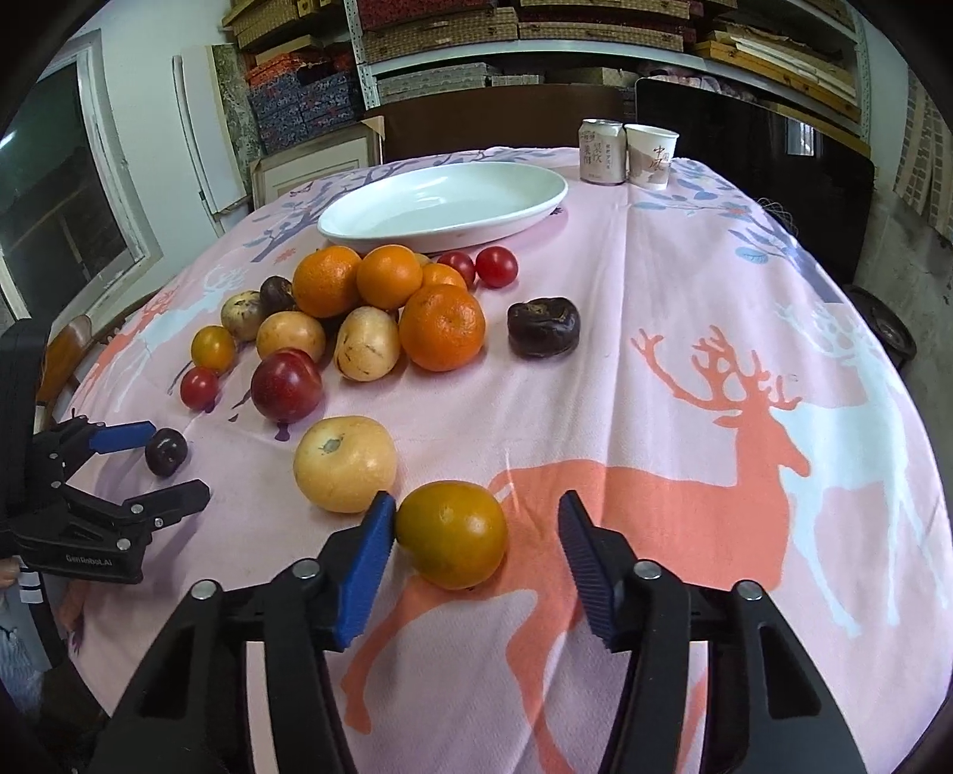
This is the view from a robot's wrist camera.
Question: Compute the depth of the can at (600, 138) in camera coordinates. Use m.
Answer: The can at (600, 138) sits about 0.356 m away.

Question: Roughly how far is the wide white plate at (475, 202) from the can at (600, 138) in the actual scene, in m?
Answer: approx 0.195 m

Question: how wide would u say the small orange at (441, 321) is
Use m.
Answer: That'd be about 0.044 m.

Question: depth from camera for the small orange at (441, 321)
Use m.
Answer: 0.175 m, roughly.

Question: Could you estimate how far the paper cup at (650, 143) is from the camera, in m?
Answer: That's 0.331 m.

